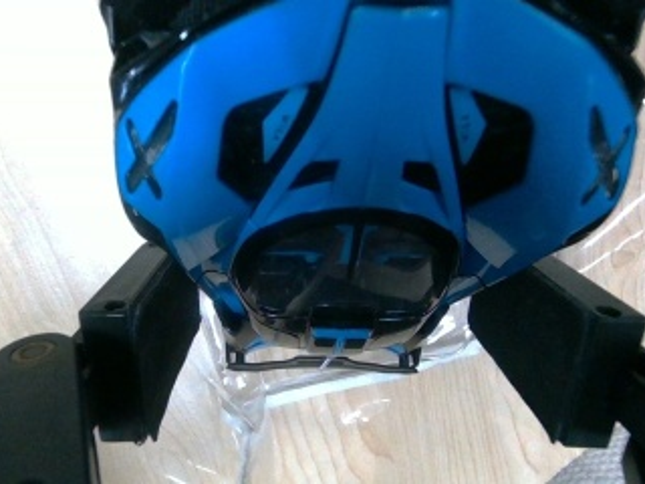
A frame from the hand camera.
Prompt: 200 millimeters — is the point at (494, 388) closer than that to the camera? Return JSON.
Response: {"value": false}

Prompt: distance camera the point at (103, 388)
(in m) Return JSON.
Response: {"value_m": 0.068}

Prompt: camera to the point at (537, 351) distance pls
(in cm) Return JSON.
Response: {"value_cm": 8.1}

